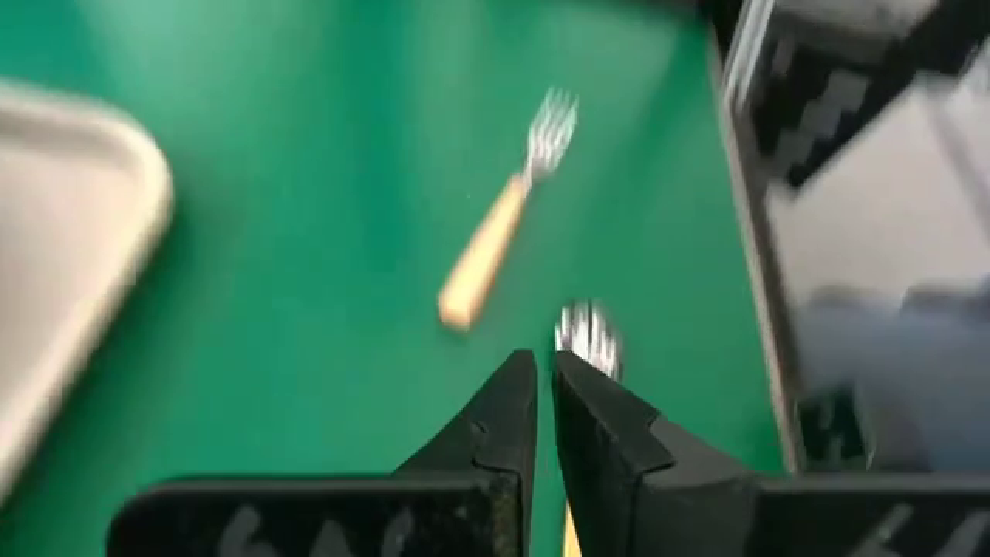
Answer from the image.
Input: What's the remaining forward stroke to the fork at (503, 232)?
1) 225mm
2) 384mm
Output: 1
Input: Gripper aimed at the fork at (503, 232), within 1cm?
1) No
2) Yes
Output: 1
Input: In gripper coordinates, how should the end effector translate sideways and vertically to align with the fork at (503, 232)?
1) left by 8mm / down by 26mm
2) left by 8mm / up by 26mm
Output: 1
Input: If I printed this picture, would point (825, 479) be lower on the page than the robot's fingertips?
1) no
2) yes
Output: 2
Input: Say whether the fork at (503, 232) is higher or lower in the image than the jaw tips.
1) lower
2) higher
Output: 2
